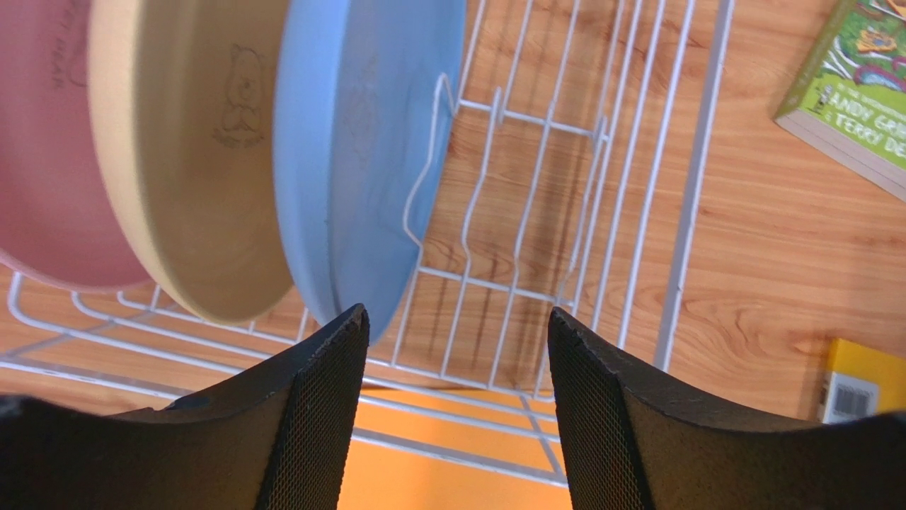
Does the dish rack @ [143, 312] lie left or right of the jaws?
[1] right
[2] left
[2]
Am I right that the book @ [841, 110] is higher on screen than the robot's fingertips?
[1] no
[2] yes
[2]
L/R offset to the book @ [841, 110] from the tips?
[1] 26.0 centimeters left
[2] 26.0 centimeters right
[2]
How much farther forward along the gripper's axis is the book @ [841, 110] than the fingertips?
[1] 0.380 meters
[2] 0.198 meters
[2]
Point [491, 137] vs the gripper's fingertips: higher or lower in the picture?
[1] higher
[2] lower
[1]
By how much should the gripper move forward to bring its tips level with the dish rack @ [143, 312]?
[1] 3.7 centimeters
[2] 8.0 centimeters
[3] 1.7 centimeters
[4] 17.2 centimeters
[2]
